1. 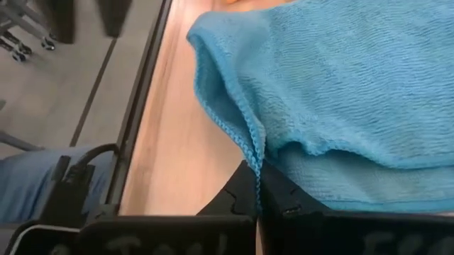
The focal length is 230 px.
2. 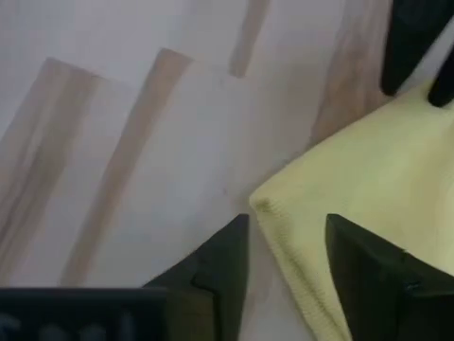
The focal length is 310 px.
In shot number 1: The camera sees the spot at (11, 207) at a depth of 0.50 meters.
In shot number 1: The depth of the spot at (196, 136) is 0.17 meters.
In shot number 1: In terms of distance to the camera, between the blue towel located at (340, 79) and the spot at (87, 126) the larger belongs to the spot at (87, 126).
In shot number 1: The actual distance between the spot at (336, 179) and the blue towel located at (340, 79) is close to 0.06 meters.
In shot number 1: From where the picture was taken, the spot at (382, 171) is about 0.11 meters away.
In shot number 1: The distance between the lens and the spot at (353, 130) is 0.12 meters.
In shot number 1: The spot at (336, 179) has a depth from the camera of 0.11 meters.
